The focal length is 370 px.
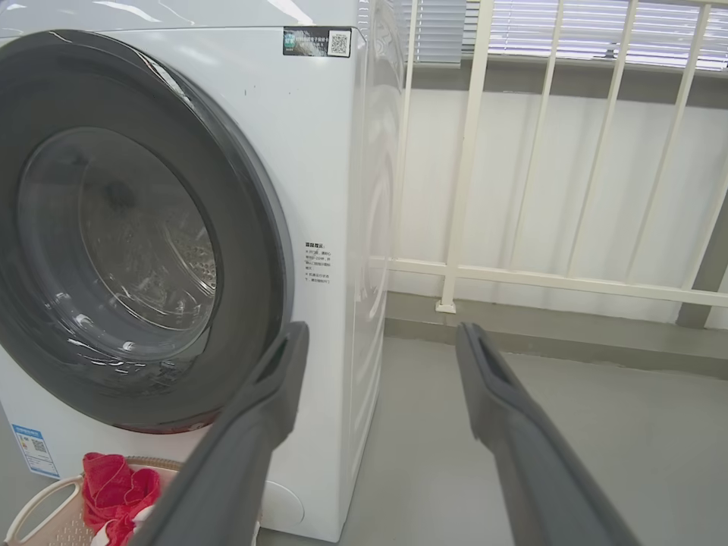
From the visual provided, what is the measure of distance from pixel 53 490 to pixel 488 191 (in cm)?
130.5

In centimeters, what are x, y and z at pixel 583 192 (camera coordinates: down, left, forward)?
(-26.8, -73.0, 124.5)

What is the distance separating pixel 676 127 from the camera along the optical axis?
1.136 meters

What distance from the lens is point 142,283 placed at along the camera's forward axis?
52.7cm

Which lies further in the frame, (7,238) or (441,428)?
(441,428)

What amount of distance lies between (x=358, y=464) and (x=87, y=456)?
43.0cm

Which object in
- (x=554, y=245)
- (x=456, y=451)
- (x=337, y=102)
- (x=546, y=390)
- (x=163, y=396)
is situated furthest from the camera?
(x=554, y=245)

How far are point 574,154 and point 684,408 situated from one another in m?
0.824

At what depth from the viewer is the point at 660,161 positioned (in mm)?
1191

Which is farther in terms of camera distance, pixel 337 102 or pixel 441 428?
pixel 441 428

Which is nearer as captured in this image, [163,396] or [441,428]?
[163,396]

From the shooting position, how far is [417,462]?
0.749m

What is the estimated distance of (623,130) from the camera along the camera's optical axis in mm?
1193

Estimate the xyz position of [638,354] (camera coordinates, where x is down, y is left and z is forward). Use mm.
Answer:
(256, -868, 1130)

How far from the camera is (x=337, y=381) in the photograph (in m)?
0.455

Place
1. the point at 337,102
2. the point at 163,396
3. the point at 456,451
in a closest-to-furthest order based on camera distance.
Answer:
the point at 337,102 < the point at 163,396 < the point at 456,451

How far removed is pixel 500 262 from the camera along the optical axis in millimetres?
1333

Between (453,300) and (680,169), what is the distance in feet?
2.803

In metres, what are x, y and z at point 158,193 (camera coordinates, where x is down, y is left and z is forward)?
(-0.097, 0.254, 0.471)

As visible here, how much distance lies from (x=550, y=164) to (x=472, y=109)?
334 millimetres

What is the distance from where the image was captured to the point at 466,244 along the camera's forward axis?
1.337 m

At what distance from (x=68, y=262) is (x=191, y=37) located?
376 millimetres

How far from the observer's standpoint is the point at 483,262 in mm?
1344
